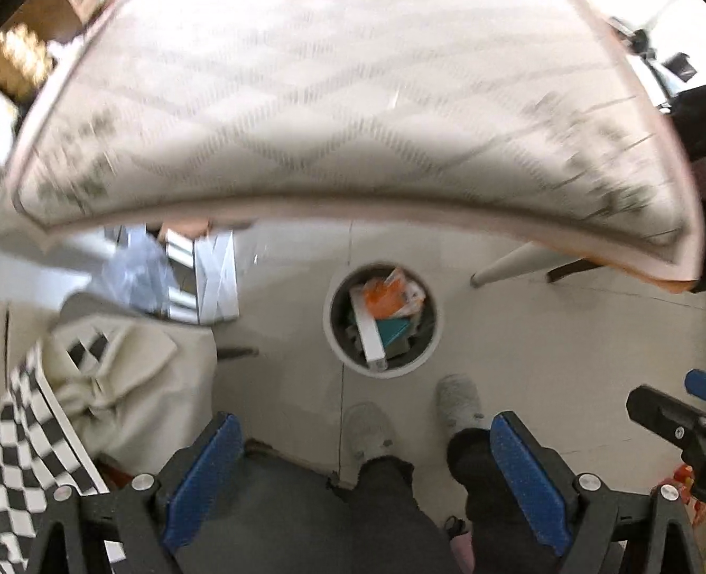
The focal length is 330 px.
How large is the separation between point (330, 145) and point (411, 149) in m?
0.058

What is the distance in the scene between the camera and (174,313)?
79.6cm

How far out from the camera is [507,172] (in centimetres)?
21.9

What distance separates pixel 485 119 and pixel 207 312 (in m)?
0.896

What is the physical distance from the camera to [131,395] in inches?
16.37

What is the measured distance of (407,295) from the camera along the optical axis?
648 mm

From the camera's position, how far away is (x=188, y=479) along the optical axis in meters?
0.070

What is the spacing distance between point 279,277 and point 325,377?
324 millimetres

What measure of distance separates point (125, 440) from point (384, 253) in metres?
0.821

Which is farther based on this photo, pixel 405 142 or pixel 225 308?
pixel 225 308

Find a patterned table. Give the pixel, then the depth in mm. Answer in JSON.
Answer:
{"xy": [361, 95], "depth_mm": 214}

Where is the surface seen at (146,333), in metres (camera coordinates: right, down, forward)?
(-0.335, 0.065, 0.444)

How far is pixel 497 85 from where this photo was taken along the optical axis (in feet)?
0.724

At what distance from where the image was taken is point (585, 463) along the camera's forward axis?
2.726 feet

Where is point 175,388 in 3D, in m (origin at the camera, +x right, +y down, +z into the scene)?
(-0.291, 0.156, 0.450)

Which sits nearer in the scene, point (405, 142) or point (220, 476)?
point (220, 476)

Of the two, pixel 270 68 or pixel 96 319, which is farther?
pixel 96 319

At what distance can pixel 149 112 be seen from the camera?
214mm
